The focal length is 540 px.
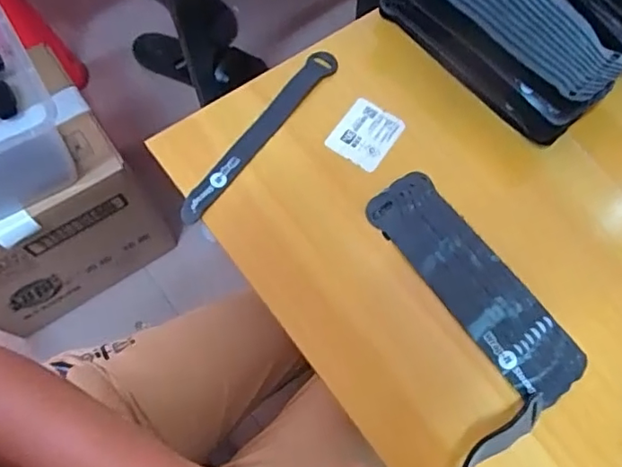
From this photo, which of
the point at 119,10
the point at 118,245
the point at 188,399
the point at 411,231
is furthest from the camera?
the point at 119,10

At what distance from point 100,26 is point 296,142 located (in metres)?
0.96

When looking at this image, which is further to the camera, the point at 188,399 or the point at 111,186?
the point at 111,186

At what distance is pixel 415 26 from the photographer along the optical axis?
0.49m

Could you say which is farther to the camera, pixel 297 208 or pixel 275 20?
pixel 275 20

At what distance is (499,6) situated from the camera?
43.2 cm

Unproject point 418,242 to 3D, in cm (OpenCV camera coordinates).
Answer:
(8.6, 0.7, 42.5)

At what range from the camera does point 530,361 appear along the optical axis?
15.37 inches

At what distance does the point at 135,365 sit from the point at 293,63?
0.31 m

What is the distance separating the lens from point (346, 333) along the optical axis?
0.42m

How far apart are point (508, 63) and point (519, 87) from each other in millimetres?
21

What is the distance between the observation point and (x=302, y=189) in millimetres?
448

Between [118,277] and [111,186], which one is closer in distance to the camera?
[111,186]

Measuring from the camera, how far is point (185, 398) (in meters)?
0.49

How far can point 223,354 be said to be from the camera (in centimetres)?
50.9

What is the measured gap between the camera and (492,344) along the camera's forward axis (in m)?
0.40

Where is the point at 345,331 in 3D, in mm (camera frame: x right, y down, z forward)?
(27, 76, 418)

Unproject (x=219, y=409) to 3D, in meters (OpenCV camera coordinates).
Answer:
(-0.082, 0.158, 0.495)

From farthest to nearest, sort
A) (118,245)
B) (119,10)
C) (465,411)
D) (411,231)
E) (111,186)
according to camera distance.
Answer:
(119,10)
(118,245)
(111,186)
(411,231)
(465,411)

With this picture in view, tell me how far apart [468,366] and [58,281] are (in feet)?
2.18

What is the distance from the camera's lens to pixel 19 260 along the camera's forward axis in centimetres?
73.5

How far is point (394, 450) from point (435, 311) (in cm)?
10.6

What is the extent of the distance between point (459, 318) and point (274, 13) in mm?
1123
